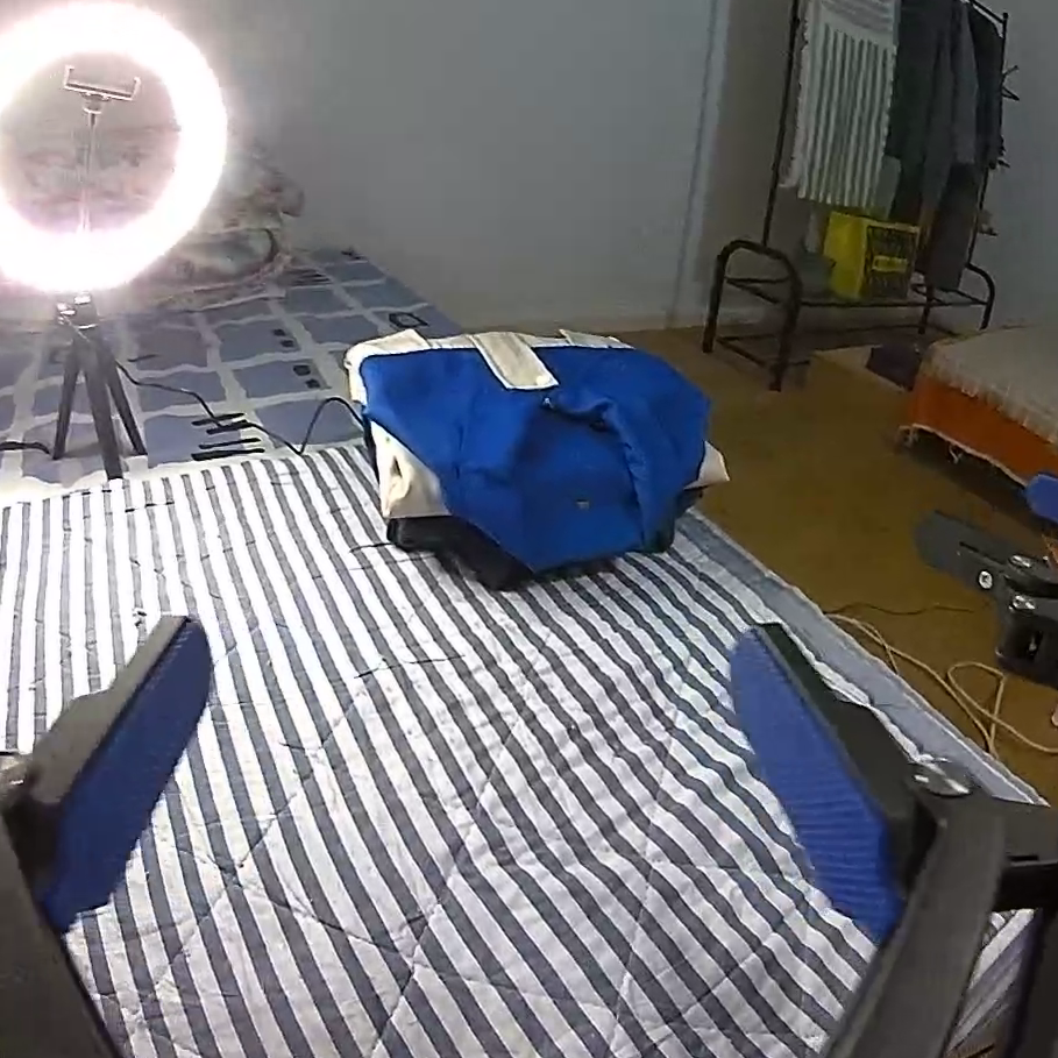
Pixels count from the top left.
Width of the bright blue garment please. About 17.0 centimeters
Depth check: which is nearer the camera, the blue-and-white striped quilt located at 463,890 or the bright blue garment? The blue-and-white striped quilt
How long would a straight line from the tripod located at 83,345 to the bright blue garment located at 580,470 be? About 52.7 centimeters
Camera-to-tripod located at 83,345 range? About 69.3 centimeters
